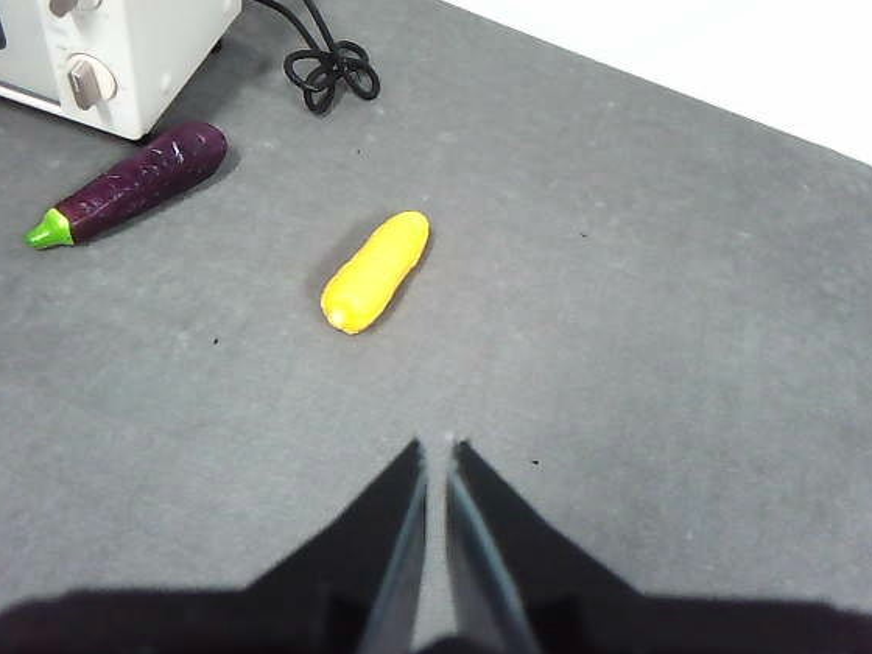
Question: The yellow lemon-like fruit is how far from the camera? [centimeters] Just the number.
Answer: 50.9

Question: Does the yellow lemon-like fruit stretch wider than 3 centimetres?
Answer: yes

